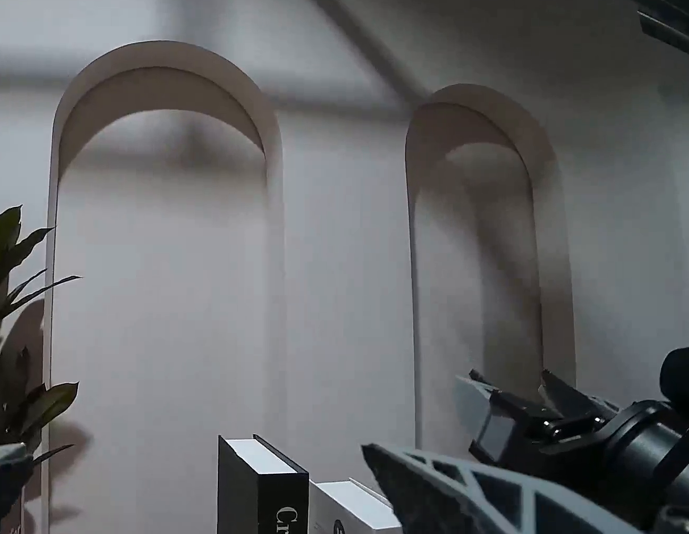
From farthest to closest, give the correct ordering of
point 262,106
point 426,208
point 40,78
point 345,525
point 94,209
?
point 426,208, point 262,106, point 94,209, point 40,78, point 345,525

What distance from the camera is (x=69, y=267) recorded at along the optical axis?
1.633 m

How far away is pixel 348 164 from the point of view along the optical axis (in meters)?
1.946

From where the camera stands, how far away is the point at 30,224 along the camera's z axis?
142.4 centimetres

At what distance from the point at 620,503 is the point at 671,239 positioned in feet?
9.366

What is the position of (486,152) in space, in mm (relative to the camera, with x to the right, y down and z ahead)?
(652, -521, 2493)

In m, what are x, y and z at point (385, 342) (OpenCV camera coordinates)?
(0.158, 0.265, 1.891)

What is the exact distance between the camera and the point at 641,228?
257.6 centimetres

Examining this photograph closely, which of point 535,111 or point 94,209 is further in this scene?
point 535,111

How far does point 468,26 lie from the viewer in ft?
7.611

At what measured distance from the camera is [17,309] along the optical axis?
1.368m

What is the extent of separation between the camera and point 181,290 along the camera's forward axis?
179.4cm

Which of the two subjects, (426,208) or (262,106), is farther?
(426,208)

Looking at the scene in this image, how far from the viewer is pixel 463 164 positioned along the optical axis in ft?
7.964

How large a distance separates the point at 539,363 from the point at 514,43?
1424 millimetres

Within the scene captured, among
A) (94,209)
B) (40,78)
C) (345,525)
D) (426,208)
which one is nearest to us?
(345,525)

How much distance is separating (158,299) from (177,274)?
4.62 inches

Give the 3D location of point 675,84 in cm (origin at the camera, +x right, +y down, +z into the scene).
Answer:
(211.1, -114.4, 332.2)

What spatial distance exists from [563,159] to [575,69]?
50.6 cm

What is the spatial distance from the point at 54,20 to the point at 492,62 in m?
1.783

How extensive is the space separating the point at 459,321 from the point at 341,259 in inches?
27.27

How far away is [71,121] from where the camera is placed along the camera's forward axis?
5.628 ft

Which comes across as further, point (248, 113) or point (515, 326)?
point (515, 326)
